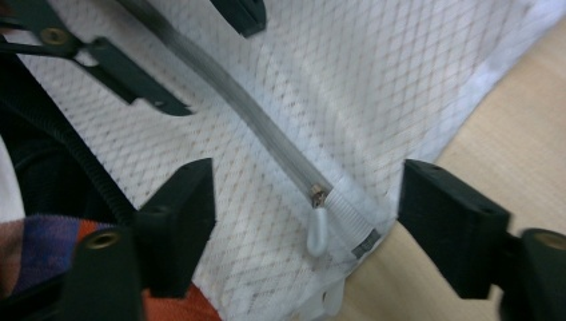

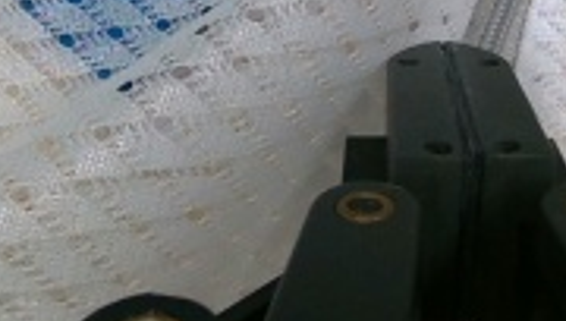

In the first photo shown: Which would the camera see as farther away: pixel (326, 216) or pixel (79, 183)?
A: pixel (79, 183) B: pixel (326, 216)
A
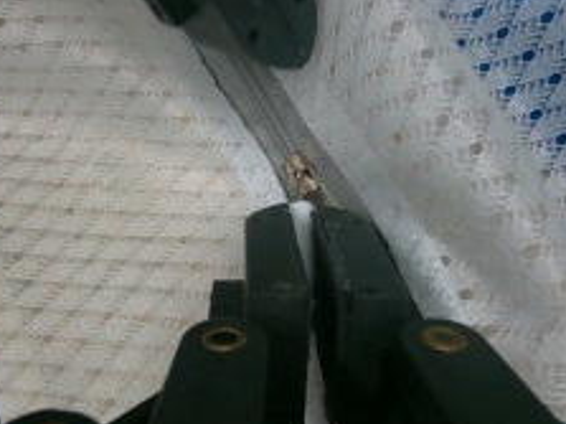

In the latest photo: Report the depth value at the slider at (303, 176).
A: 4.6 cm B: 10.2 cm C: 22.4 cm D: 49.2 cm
B
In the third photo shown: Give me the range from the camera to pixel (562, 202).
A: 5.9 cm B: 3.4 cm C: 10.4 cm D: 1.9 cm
C
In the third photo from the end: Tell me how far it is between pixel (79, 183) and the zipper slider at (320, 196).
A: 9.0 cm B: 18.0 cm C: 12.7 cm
B
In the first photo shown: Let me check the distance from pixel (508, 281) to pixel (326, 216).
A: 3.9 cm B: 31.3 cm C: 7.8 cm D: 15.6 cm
C
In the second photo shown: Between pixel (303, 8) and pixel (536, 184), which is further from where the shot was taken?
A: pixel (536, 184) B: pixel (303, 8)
B
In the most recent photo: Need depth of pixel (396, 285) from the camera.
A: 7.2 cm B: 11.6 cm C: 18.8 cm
A
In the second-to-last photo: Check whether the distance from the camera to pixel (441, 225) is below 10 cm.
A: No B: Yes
B
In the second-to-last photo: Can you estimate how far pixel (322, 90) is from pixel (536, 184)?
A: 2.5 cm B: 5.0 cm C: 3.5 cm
C
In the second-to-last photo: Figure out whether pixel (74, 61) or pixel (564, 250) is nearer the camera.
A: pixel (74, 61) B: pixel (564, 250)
B
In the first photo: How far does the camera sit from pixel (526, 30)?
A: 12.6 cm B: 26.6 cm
A
